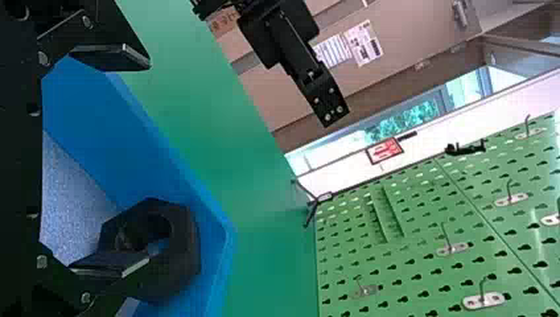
Tell me: the surface at (385, 147) or the surface at (490, 81), which is nearer the camera?

the surface at (385, 147)

Estimate how far from the lens the surface at (317, 182) is. Roughly is fine.

1.6 metres

camera to the surface at (375, 157) distance pls
Roughly is fine.

1.5 metres

Could you estimate how much farther the surface at (341, 140) is from the camera than the surface at (359, 263)? Roughly is fine.

2.7 metres

From the surface at (341, 140), how far is the surface at (375, 157)? Roughly is fine.

2.0 metres

please estimate depth for the surface at (425, 250)
Roughly is fine.

0.8 metres

Any idea how far the surface at (425, 250) is from the surface at (490, 81)? Roughly is fine.

2.5 metres

